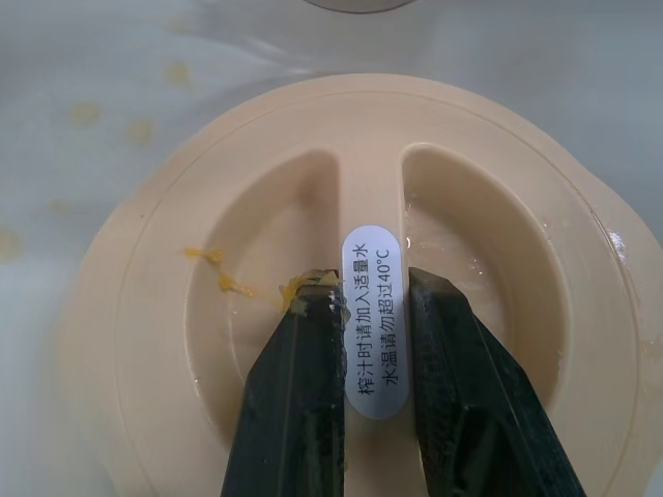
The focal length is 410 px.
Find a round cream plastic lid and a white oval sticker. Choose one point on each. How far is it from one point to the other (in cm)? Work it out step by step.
Round cream plastic lid: pixel (489, 207), depth ≈ 11.0 cm
White oval sticker: pixel (376, 347), depth ≈ 8.5 cm
Offset across the image ≈ 4.6 cm
Depth offset = 11.0 - 8.5 = 2.5 cm
Total distance = sqrt(offset across the image^2 + depth offset^2) = sqrt(4.6^2 + 2.5^2) = 5.2 cm
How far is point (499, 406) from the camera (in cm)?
6.0
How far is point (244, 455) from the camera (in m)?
0.06
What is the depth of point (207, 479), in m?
0.08
